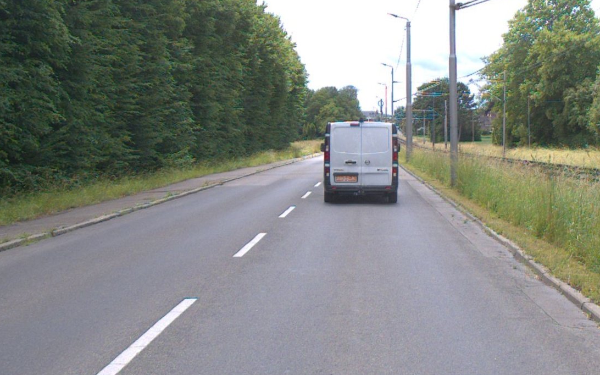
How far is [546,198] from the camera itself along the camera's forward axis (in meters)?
13.4

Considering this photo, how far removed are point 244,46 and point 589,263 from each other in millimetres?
50380

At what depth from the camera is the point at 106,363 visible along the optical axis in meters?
6.28

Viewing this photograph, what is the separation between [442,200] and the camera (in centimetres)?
2237

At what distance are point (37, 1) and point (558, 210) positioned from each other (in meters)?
16.9

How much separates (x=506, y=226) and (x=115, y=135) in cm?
2351

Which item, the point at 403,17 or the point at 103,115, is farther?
the point at 403,17

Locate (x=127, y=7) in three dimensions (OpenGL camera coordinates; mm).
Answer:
(-6569, 6580, -34516)

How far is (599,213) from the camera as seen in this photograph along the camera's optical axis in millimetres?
9828

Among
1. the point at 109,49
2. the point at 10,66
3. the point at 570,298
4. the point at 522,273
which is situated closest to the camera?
the point at 570,298

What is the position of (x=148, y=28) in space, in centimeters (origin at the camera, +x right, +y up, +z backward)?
(-648, 651, -3862)

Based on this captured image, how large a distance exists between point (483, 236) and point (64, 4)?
17.1 m

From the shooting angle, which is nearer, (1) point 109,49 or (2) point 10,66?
(2) point 10,66

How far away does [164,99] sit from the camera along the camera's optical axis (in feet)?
127

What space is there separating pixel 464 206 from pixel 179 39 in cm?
2663

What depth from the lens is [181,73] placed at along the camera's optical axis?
44.8 meters

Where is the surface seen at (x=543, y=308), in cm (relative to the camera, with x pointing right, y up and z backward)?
(229, -109, -822)

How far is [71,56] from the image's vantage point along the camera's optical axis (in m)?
27.9

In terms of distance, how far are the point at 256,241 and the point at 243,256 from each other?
173cm

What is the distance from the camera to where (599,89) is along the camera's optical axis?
238 ft

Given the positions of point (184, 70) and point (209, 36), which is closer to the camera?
point (184, 70)

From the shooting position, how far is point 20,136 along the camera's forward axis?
79.7ft

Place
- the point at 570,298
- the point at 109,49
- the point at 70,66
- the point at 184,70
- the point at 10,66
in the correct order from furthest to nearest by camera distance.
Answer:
the point at 184,70
the point at 109,49
the point at 70,66
the point at 10,66
the point at 570,298
